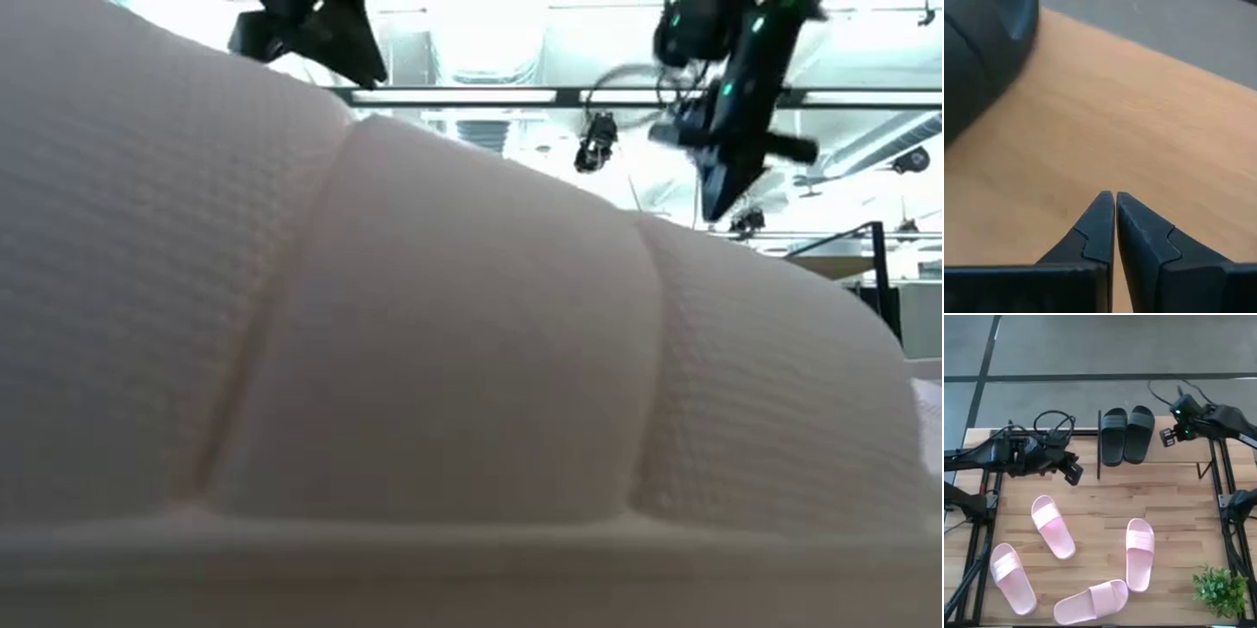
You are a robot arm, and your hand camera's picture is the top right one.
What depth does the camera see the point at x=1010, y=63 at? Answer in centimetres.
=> The distance between the lens and the point at x=1010, y=63 is 15.7 centimetres.
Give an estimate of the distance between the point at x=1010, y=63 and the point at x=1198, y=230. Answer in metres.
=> The Euclidean distance from the point at x=1010, y=63 to the point at x=1198, y=230 measures 0.143 metres.
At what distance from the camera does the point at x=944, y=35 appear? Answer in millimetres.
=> Looking through the camera, the point at x=944, y=35 is about 119 millimetres away.
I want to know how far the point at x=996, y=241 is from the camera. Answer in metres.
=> The camera is separated from the point at x=996, y=241 by 0.152 metres.
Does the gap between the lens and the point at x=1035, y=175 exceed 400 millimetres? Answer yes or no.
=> no
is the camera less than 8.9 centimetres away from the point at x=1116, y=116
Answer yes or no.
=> no
